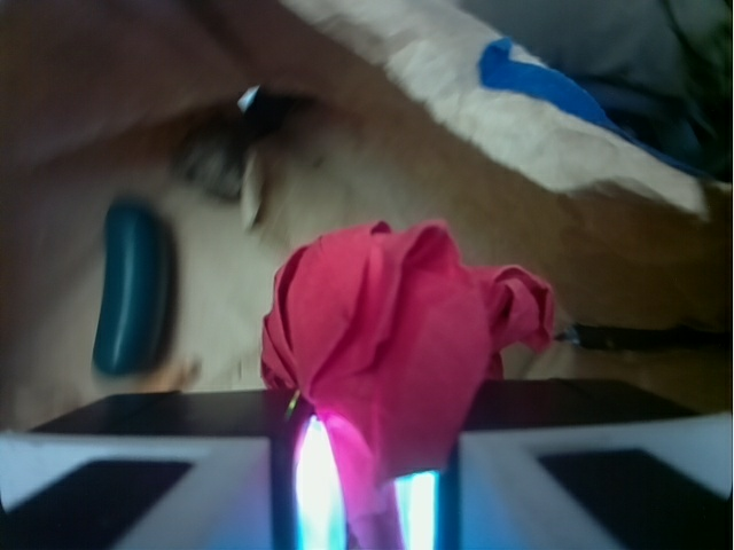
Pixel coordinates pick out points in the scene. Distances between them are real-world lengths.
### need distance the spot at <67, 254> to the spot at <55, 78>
Approx. 7.4 cm

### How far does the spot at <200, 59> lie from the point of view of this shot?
Approx. 9.7 cm

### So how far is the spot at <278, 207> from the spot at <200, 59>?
Approx. 6.9 cm

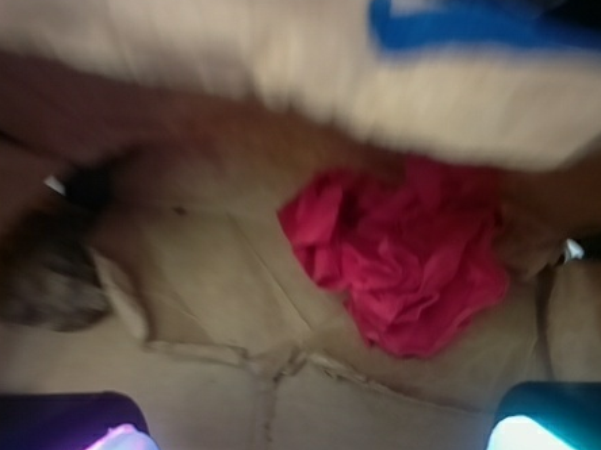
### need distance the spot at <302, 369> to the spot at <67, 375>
Approx. 7.2 cm

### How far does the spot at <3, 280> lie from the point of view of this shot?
Approx. 12.2 cm

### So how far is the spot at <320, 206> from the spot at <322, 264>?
Approx. 1.4 cm

